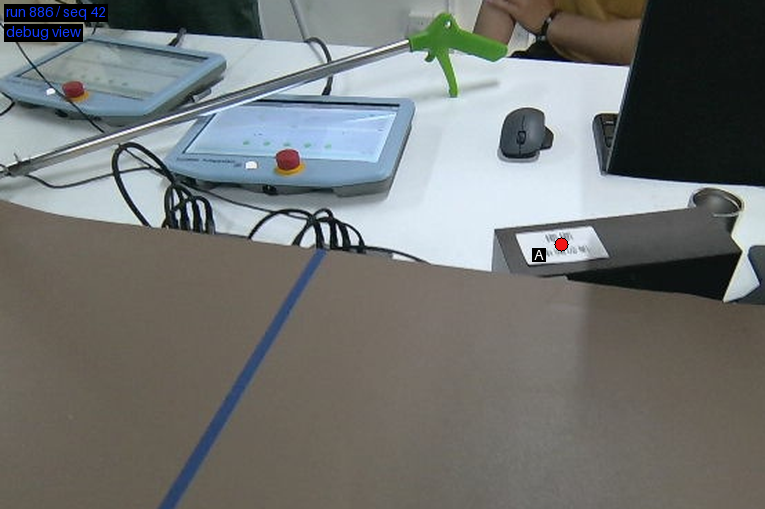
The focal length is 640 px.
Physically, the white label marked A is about 78mm in length.
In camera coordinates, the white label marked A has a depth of 607mm.
